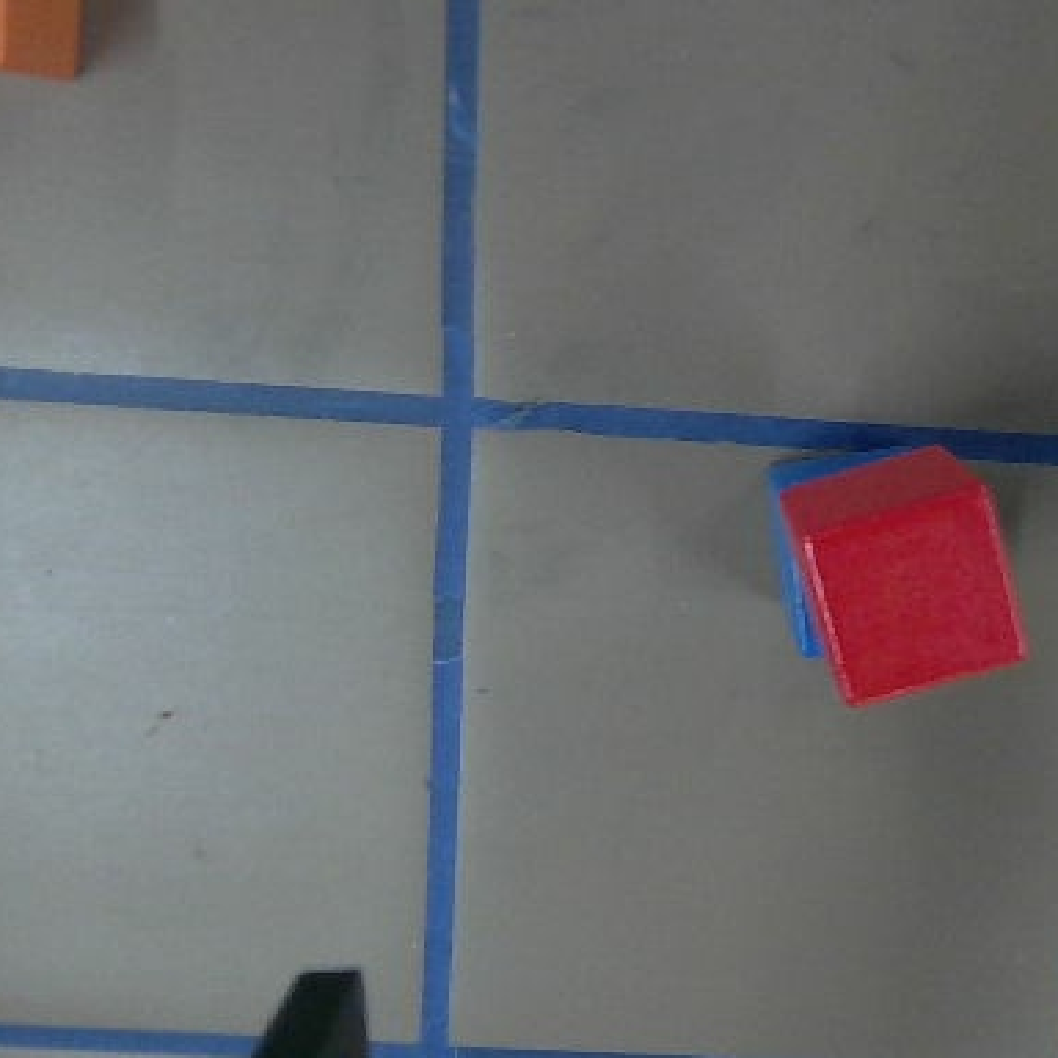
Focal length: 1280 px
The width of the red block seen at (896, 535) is 0.05 m.
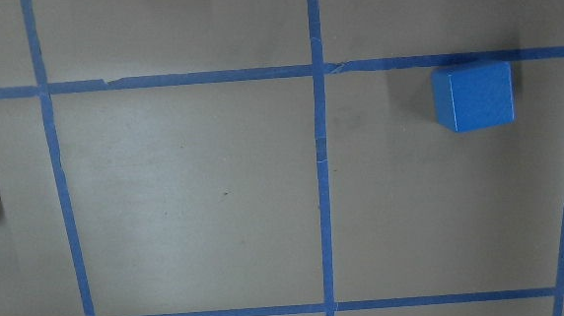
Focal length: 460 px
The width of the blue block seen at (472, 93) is 0.06 m.
